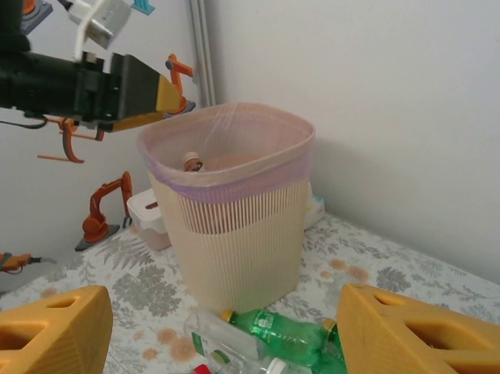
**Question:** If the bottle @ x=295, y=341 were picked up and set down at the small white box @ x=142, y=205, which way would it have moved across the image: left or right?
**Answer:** left

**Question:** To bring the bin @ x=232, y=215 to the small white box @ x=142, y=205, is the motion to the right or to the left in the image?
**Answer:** left

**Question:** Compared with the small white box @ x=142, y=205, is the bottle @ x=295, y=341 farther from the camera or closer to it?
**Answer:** closer

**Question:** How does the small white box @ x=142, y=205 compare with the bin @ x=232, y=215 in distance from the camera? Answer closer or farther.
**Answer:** farther

